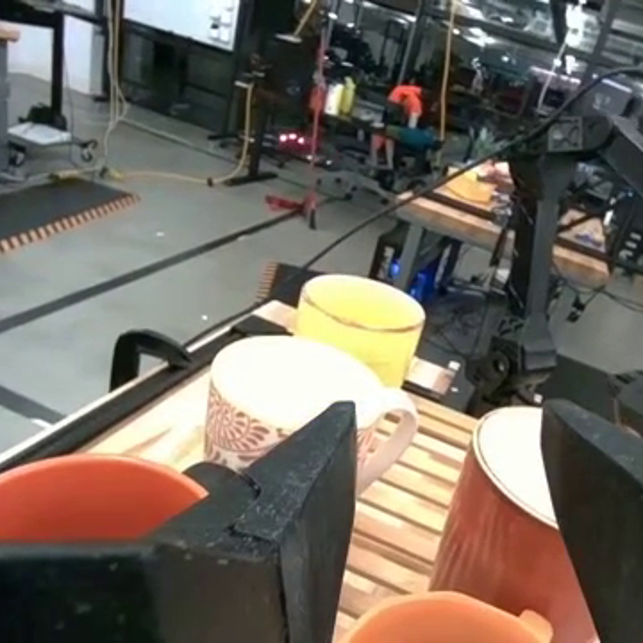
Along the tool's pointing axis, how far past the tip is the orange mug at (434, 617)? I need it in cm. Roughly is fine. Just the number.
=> 6
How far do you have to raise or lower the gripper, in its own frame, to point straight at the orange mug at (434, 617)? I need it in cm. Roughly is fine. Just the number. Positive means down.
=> 11
